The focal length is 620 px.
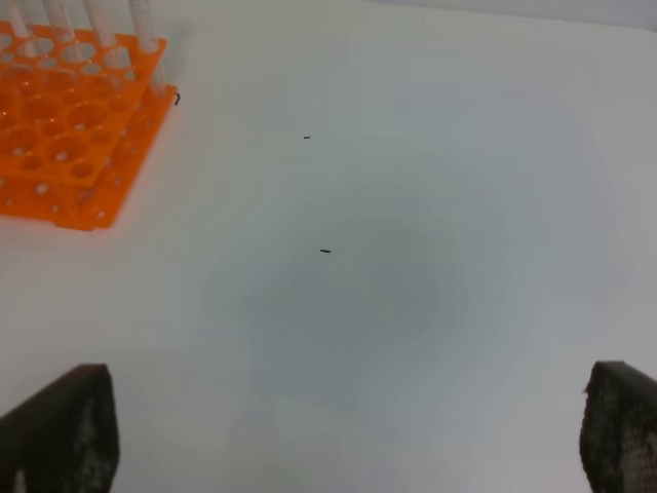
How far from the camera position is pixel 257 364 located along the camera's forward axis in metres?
0.40

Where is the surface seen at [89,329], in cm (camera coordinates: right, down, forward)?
(-16.0, 5.4, 41.8)

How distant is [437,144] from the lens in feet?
1.76

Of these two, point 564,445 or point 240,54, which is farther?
point 240,54

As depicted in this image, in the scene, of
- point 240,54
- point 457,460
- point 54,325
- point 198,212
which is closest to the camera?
point 457,460

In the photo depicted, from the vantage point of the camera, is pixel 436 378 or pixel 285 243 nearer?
pixel 436 378

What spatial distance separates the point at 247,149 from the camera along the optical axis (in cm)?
52.8

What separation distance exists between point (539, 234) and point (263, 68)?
0.30m

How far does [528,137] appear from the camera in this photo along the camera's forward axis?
1.780 feet

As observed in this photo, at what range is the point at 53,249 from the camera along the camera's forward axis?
46.0 cm

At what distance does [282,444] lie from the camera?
1.216ft

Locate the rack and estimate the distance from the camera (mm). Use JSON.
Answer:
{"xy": [61, 145], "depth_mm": 465}

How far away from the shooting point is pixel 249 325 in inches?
16.57

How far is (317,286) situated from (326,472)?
0.428 feet

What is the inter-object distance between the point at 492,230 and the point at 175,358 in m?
0.25

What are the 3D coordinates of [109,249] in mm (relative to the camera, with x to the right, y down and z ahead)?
(-162, 1, 460)

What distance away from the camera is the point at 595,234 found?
475 mm

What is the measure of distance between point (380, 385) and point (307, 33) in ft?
1.28
